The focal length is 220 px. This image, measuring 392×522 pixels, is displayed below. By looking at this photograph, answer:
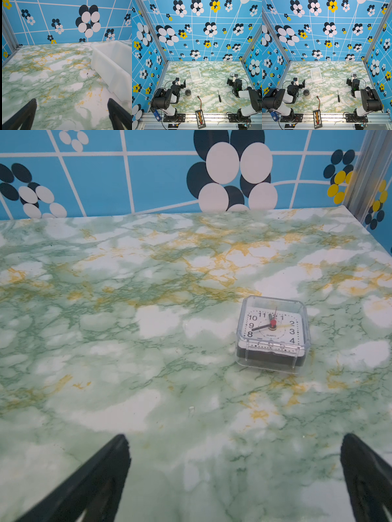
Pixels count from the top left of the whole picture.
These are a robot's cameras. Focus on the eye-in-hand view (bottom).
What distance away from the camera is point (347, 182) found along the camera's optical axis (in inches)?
14.52

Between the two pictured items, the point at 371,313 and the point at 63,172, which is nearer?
the point at 371,313

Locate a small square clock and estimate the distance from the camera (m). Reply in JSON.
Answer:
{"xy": [273, 333], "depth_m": 0.178}

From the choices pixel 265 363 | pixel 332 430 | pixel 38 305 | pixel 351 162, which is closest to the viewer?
pixel 332 430

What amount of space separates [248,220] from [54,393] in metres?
0.327

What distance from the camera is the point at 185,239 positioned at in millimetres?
324

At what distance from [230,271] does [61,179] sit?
0.322 metres

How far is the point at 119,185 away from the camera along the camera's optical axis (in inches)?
15.30

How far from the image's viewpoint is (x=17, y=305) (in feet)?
0.861

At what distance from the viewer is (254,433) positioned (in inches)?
6.18

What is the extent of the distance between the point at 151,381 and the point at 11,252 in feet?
0.923

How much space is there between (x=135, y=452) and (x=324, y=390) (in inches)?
5.91

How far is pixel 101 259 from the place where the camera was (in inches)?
11.97

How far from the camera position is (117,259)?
30.2cm

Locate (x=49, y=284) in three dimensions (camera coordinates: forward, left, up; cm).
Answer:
(28.0, 16.7, 4.6)

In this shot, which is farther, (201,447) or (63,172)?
(63,172)

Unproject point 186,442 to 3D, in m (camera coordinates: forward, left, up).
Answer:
(0.159, 0.005, -0.077)

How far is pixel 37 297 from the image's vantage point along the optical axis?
26.9 cm
